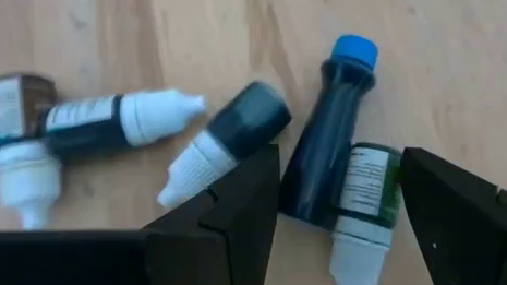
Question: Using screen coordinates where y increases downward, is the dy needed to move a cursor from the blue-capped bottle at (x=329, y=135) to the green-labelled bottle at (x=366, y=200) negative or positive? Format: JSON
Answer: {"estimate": "positive"}

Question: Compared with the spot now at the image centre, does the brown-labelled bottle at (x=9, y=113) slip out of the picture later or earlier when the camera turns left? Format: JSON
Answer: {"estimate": "later"}

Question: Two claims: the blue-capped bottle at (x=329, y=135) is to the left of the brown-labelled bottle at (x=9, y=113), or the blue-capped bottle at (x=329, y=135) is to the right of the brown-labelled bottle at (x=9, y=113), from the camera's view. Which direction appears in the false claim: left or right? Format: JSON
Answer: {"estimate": "left"}

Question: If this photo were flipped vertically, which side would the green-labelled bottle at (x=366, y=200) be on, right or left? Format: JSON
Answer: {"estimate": "right"}

